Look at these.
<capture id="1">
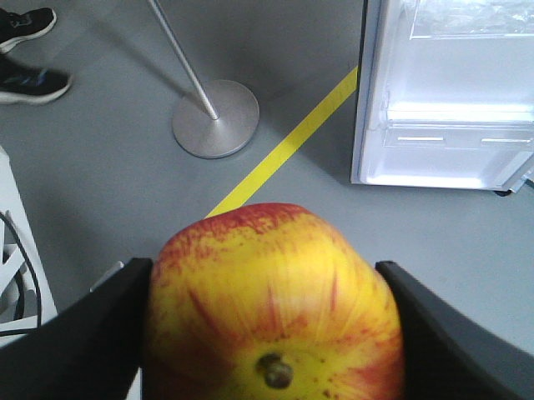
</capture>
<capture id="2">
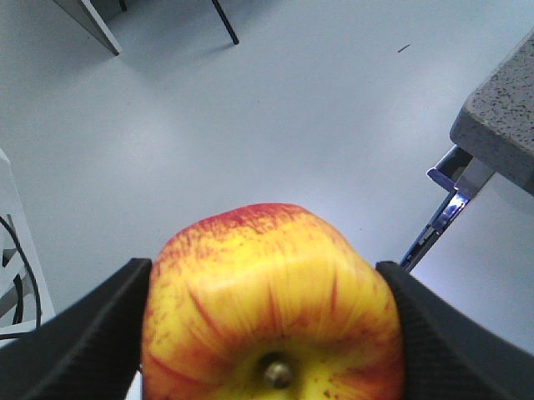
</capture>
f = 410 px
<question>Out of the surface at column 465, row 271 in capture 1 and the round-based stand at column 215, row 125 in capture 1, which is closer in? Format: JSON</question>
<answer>{"estimate": "surface at column 465, row 271 in capture 1"}</answer>
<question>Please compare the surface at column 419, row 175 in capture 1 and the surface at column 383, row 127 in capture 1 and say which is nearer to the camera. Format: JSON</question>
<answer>{"estimate": "surface at column 383, row 127 in capture 1"}</answer>
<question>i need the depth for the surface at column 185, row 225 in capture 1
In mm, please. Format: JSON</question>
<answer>{"estimate_mm": 1176}</answer>
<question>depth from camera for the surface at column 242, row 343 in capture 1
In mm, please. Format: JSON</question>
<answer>{"estimate_mm": 87}</answer>
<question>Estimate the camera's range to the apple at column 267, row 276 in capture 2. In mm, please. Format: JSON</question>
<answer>{"estimate_mm": 86}</answer>
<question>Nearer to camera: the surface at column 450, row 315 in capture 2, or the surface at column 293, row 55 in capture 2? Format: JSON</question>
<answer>{"estimate": "surface at column 450, row 315 in capture 2"}</answer>
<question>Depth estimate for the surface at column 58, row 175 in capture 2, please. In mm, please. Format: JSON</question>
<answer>{"estimate_mm": 1337}</answer>
